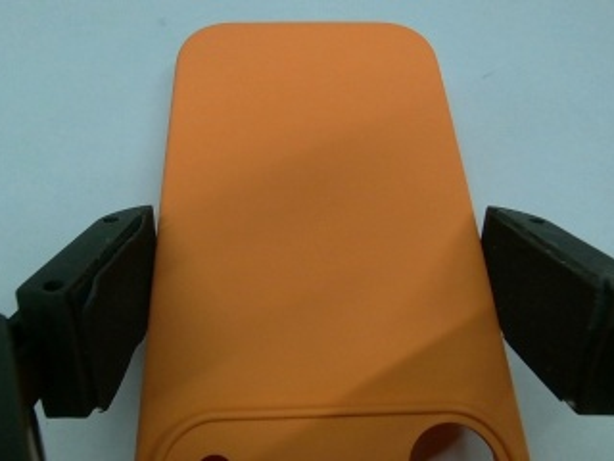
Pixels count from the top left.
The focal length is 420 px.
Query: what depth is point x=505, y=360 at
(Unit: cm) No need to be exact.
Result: 8 centimetres
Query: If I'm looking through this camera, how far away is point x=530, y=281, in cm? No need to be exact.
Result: 8 centimetres
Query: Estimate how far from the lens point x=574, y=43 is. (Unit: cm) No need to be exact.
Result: 15 centimetres
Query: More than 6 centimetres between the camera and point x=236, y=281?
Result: yes
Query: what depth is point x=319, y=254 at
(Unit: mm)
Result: 87 millimetres
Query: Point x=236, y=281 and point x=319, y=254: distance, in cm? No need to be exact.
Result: 2 centimetres
